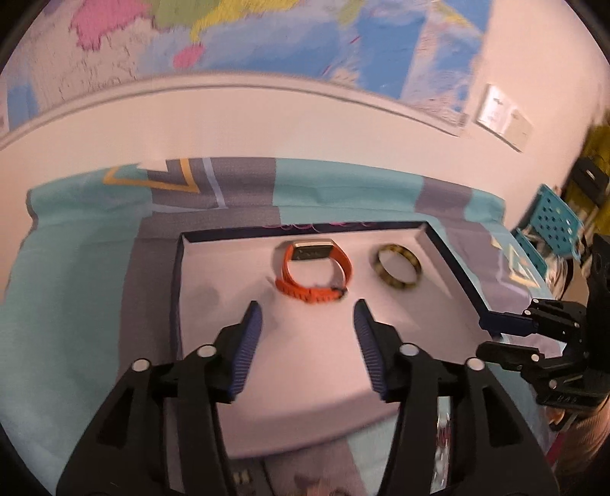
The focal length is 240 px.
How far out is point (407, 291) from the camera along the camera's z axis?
0.238 metres

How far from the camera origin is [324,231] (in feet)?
0.804

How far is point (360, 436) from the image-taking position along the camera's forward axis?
0.131 m

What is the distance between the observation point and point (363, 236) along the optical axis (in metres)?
0.266

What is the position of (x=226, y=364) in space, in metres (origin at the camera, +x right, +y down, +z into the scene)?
(-0.029, 0.042, 0.072)

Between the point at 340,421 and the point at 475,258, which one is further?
the point at 475,258

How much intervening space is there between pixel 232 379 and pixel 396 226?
258 millimetres

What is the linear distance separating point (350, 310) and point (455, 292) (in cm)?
14.8

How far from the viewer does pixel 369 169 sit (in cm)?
33.3

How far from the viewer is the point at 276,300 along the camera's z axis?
0.200m

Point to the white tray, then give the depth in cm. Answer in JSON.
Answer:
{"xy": [214, 290], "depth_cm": 19.3}

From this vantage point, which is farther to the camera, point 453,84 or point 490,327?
point 453,84

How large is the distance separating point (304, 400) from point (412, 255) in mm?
205

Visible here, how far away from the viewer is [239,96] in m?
0.224

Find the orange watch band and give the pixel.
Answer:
(315, 273)

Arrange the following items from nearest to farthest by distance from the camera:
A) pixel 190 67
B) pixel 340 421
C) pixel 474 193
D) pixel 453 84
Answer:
pixel 340 421, pixel 190 67, pixel 453 84, pixel 474 193

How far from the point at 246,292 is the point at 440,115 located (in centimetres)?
37.9

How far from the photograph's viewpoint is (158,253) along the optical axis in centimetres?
20.3

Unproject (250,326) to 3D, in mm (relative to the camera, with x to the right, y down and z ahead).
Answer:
(-25, 36, 97)
